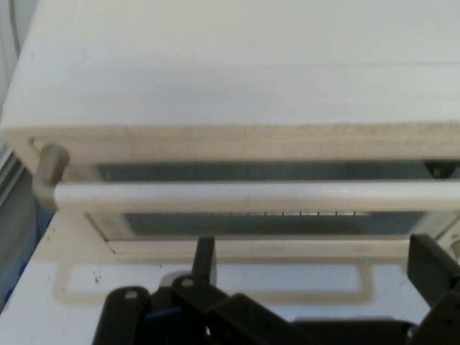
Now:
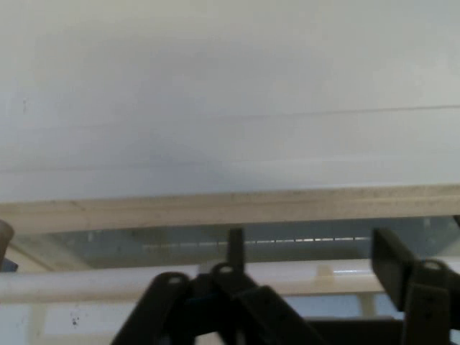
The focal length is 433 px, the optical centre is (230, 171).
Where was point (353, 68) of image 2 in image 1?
[356, 35]
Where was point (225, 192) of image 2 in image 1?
[248, 124]
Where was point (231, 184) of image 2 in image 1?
[253, 119]
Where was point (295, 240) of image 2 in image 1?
[300, 213]
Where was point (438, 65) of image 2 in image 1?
[425, 35]
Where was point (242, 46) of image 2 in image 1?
[263, 17]
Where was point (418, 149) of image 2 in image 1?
[408, 96]
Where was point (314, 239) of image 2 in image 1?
[317, 213]
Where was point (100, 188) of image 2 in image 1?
[145, 119]
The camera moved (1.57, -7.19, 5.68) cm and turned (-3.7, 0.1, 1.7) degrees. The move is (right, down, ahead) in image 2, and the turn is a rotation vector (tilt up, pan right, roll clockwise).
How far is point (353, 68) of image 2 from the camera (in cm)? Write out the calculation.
Match in image 1: (356, 35)
Lens distortion: small
With the camera's turn undone = (356, 35) rotated by (3.7, -0.1, -1.7) degrees = (353, 0)
Shift in y = 0 - 68 = -68 px
Pixels from centre = 0 - 171 = -171 px
Depth = (focal length × move down - pixels from centre × move ahead) / shift = (433 × (-7.19) - (-171) × 5.68) / (-68) = (-3113.27 - (-971.28)) / (-68) = -2141.99 / (-68) = 31.5 cm
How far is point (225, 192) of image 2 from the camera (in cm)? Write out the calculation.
Match in image 1: (248, 124)
Lens distortion: small
With the camera's turn undone = (248, 124) rotated by (3.7, -0.1, -1.7) degrees = (246, 95)
Shift in y = 95 - 192 = -97 px
Pixels from centre = 95 - 171 = -76 px
Depth = (focal length × move down - pixels from centre × move ahead) / shift = (433 × (-7.19) - (-76) × 5.68) / (-97) = (-3113.27 - (-431.68)) / (-97) = -2681.59 / (-97) = 27.6 cm
